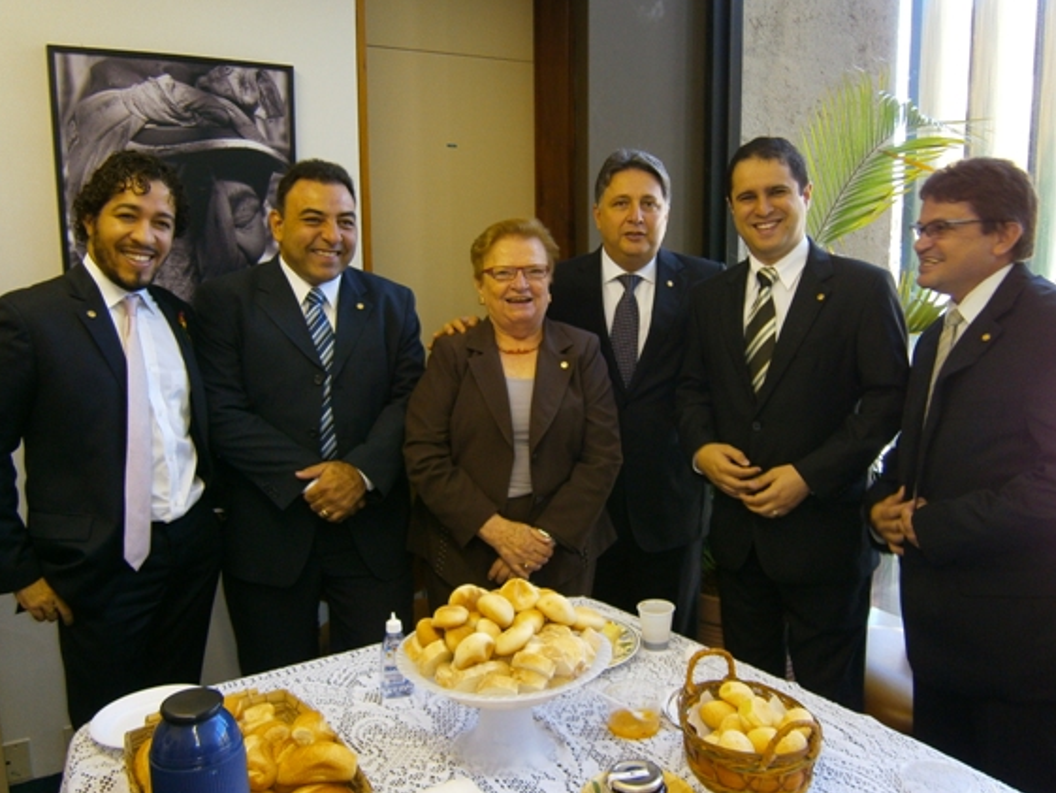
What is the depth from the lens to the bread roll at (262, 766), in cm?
128.9
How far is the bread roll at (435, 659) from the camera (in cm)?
138.2
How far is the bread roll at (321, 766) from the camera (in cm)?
127.5
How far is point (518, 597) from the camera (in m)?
1.496
